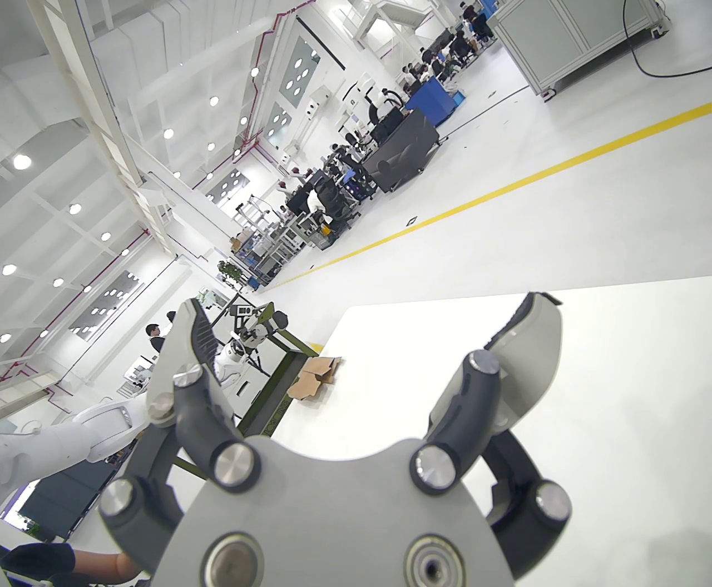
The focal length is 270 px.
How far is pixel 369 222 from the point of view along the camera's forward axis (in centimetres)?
331.7

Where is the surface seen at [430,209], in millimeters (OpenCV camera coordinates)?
(695, -642, 2371)

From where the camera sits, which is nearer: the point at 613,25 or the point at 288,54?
the point at 613,25

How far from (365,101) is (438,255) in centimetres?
211.8

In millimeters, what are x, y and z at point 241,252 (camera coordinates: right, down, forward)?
(-1741, -447, 4101)

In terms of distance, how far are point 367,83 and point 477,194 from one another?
73.03 inches

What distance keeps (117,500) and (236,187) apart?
6055 millimetres

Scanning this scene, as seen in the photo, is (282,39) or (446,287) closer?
(446,287)

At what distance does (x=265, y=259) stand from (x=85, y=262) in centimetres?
305.7

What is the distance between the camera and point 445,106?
3654mm

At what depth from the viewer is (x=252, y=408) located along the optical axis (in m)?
1.237

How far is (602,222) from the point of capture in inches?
44.08

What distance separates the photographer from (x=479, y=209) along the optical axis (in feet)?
6.075

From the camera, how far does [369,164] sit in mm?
3028

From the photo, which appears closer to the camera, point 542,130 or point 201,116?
point 542,130

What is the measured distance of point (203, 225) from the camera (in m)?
4.116

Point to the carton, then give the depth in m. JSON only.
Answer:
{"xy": [316, 374], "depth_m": 0.717}

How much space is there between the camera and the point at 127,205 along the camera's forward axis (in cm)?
449.3
